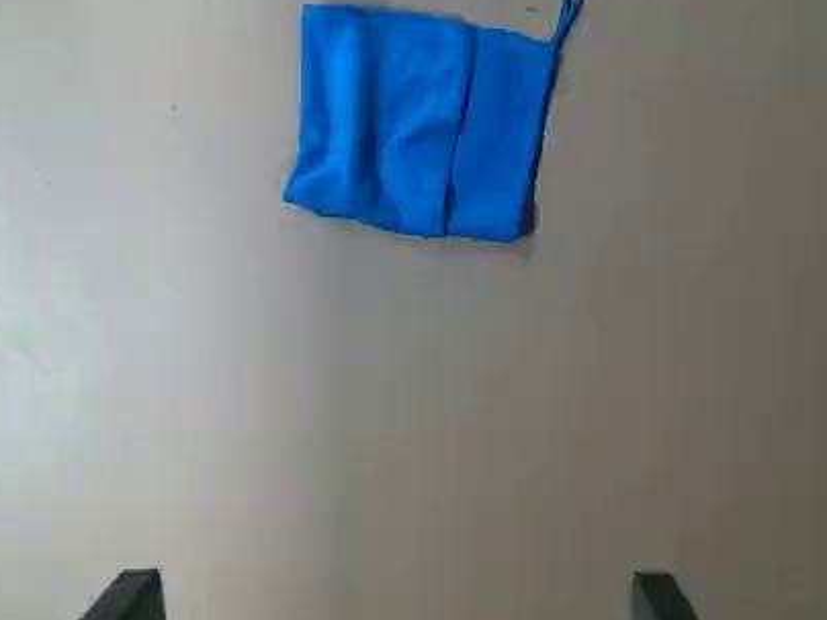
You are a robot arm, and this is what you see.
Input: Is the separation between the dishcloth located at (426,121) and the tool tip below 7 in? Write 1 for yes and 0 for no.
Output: 0
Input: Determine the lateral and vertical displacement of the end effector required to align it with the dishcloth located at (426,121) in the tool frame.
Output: left 0.3 in / up 5.2 in
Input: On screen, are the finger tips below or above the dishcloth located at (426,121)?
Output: below
